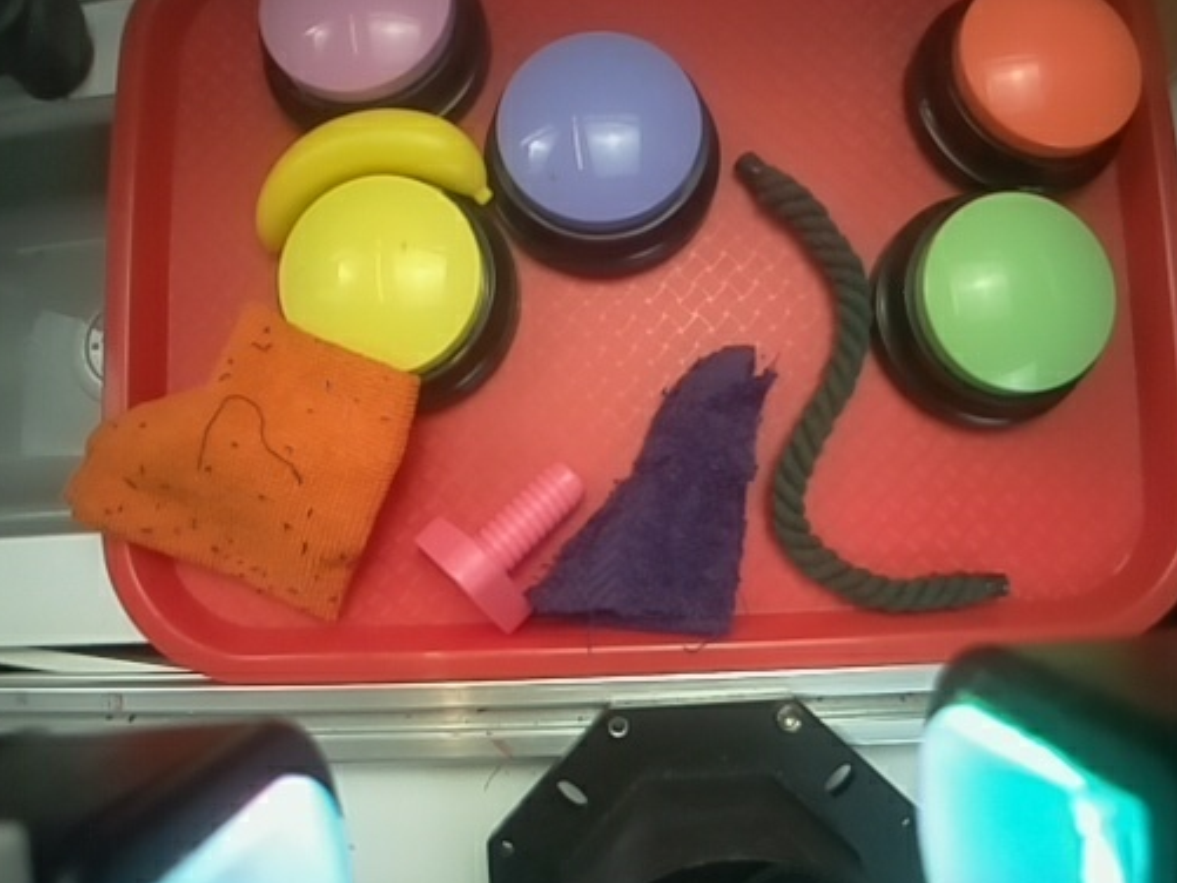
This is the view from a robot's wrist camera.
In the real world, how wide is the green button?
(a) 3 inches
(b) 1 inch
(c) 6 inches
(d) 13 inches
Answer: (a) 3 inches
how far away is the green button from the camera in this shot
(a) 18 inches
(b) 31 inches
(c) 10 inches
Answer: (c) 10 inches
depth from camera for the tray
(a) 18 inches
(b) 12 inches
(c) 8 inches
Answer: (b) 12 inches
